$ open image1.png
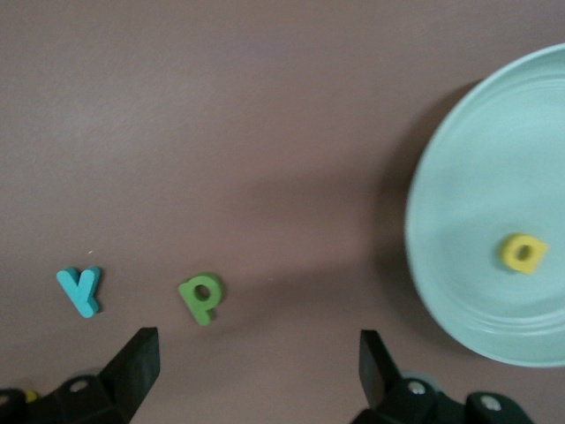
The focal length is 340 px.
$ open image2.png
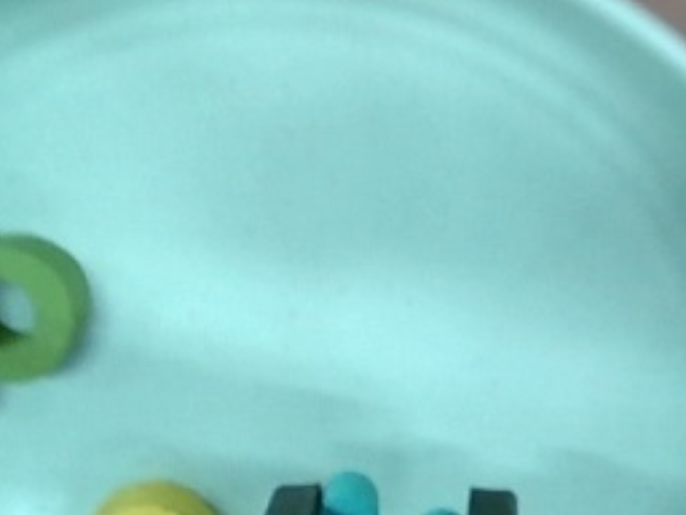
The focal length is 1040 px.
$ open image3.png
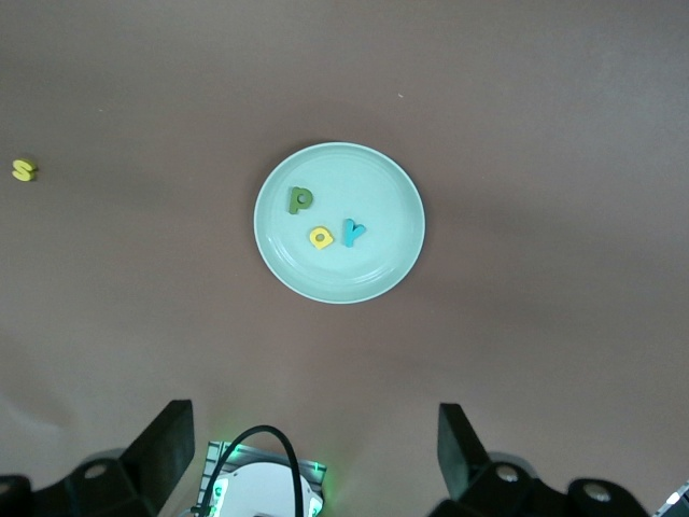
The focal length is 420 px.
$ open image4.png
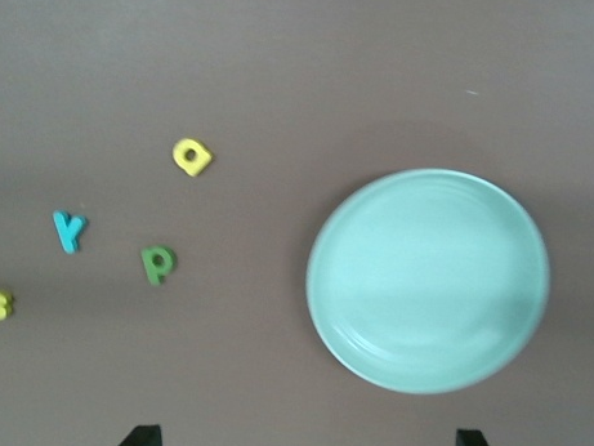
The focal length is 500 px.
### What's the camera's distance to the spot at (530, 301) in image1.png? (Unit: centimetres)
roughly 23.7 cm

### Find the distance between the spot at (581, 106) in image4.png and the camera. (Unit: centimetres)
roughly 38.0 cm

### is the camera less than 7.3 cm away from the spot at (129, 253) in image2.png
no

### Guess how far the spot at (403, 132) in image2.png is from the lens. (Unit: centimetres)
roughly 16.6 cm

